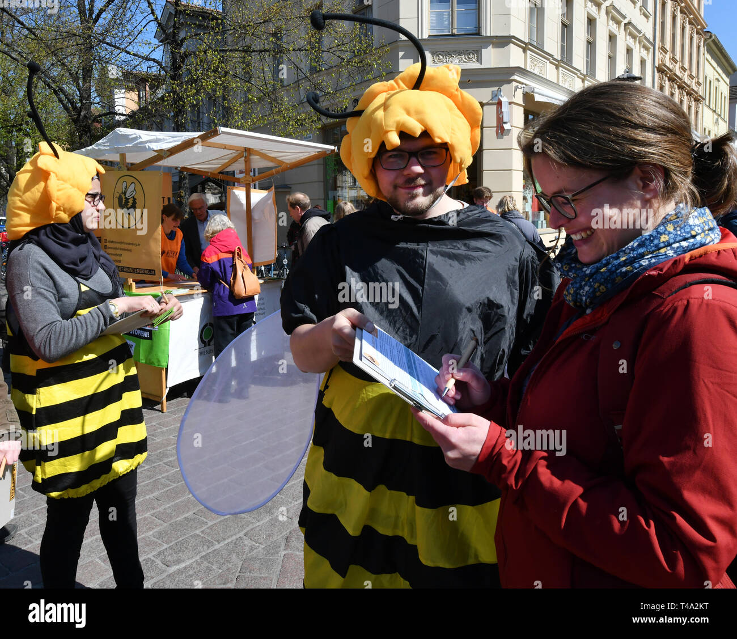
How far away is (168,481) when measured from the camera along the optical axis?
3734 mm

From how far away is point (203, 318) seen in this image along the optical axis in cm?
583

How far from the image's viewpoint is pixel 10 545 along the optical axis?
298 cm

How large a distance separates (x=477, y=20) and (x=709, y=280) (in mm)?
14346

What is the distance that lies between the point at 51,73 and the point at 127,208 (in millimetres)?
7301

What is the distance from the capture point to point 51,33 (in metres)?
10.1

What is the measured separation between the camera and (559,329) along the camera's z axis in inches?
50.5

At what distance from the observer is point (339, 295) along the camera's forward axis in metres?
1.67

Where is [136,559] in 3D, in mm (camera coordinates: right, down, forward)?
(-982, 1017, 2324)

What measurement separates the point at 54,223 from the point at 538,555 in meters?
2.07

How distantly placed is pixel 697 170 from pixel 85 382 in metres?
2.13

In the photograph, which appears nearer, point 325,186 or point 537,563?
point 537,563

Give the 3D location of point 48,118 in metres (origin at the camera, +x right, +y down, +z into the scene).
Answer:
(-8.08, -5.07, 13.87)

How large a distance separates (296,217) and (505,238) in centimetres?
567

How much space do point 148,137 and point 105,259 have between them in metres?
4.90

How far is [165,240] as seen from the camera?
23.6ft

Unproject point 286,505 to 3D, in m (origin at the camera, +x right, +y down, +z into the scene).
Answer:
(-0.52, 1.17, 3.47)

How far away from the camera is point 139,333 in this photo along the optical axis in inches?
212

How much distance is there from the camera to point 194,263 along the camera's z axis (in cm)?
776

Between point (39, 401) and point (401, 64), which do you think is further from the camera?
point (401, 64)

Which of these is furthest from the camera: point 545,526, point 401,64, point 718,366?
point 401,64
